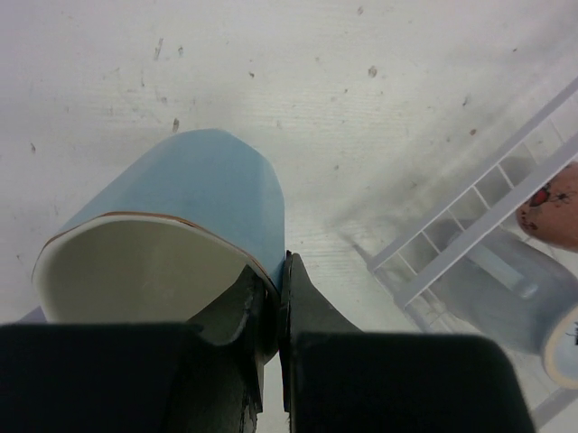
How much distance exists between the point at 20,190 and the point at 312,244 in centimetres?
23.7

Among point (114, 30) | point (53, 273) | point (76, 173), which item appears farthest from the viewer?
point (76, 173)

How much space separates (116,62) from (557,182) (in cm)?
33.5

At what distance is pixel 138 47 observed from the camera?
0.255 meters

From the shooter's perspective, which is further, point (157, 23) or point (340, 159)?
point (340, 159)

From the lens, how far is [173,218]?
0.341ft

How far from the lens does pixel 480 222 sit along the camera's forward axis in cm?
22.1

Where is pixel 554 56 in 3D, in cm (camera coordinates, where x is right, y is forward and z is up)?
(22.8, 30.4, 14.3)

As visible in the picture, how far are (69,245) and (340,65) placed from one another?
9.29 inches

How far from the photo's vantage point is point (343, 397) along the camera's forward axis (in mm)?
34

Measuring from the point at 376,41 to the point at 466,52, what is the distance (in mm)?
80

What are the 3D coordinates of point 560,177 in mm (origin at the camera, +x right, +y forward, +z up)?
(197, 257, 31)

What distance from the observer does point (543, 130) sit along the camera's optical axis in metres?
0.321

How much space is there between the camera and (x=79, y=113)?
26.0 cm

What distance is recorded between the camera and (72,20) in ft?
0.801

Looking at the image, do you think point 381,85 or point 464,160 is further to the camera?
point 464,160

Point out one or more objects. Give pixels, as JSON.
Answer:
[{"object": "light blue cup", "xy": [195, 194]}]

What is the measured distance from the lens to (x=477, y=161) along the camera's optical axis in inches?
12.60
